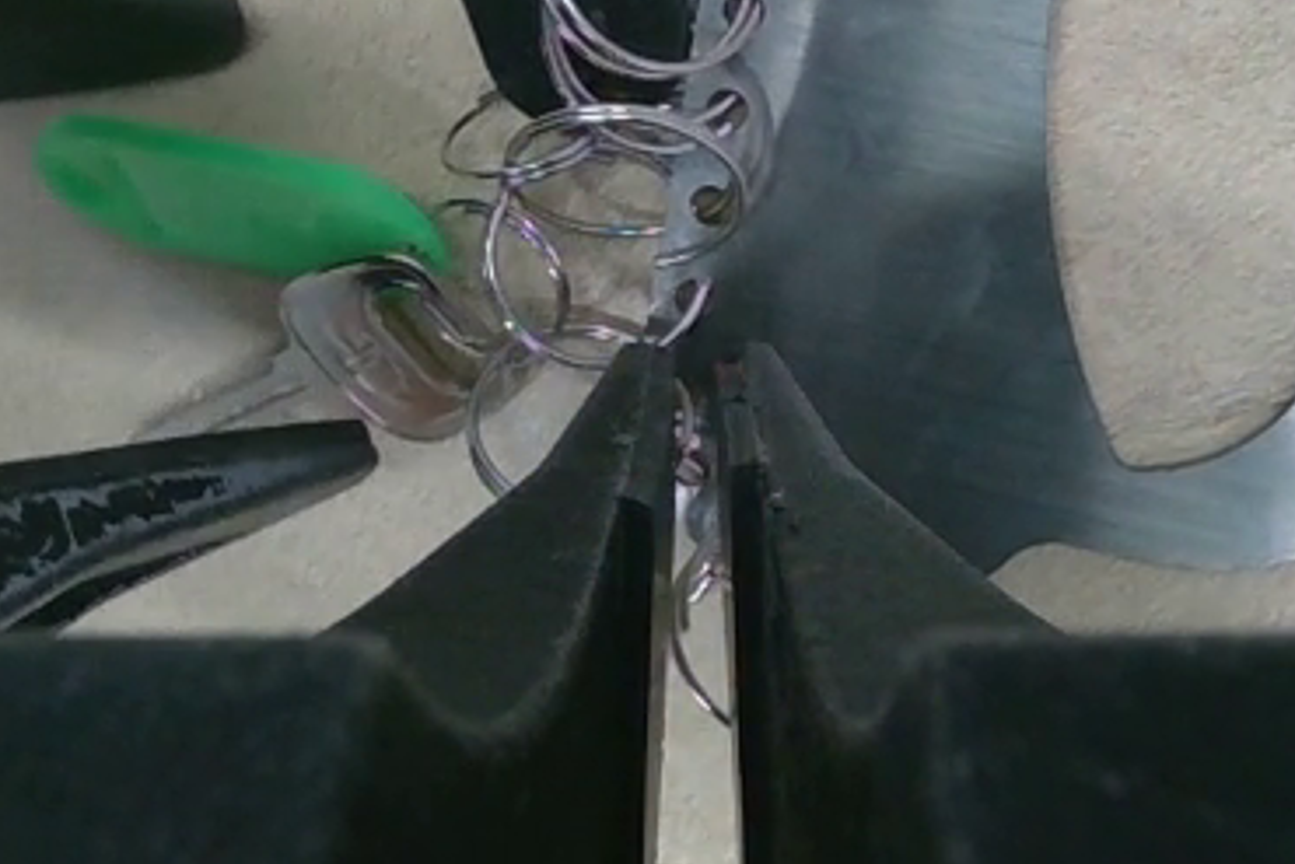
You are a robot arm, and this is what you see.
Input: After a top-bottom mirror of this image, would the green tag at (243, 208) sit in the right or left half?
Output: left
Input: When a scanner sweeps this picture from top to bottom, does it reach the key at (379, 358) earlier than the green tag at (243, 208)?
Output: no
